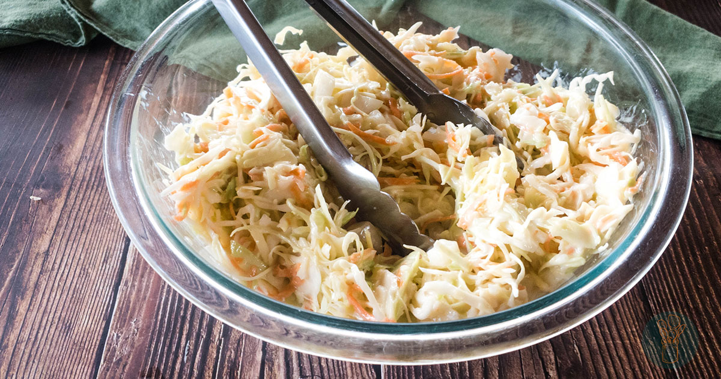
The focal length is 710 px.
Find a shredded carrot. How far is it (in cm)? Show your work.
Location: (366, 135)
Edge pixels: (343, 126), (394, 144)
Span in pixels = √((394 − 343)² + (144 − 126)²) = 54 px
Real span ≈ 2.5 cm
Distance from the camera = focal length × real span ÷ span in pixels = 710 × 2.5 ÷ 54 = 32.9 cm
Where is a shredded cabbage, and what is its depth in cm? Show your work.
Location: (418, 170)
Edge pixels: (166, 192), (641, 181)
Span in pixels = √((641 − 166)² + (192 − 181)²) = 475 px
Real span ≈ 21.1 cm
Distance from the camera = focal length × real span ÷ span in pixels = 710 × 21.1 ÷ 475 = 31.5 cm
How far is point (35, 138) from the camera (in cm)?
41.6
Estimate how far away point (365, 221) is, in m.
0.322
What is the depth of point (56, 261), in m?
0.358
